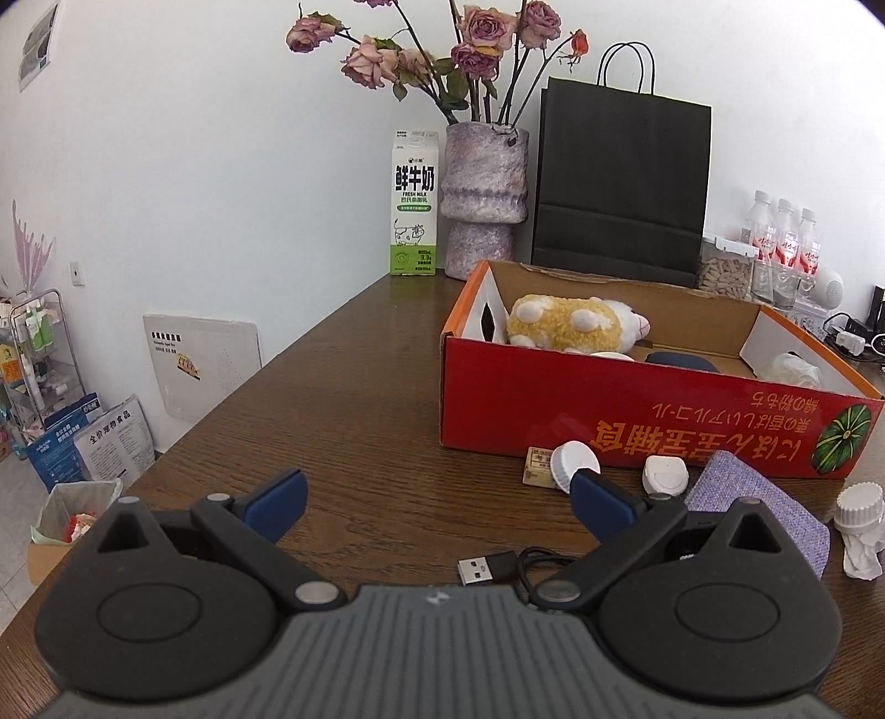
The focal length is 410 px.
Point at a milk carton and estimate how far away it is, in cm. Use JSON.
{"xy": [416, 151], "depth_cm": 56.4}
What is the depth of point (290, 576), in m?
0.06
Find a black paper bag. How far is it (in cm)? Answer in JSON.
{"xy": [622, 161], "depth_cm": 49.5}
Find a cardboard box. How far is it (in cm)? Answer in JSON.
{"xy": [508, 400], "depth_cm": 22.0}
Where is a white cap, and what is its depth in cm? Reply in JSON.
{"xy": [569, 458], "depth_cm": 20.7}
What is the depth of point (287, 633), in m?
0.05
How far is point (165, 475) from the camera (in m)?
0.20
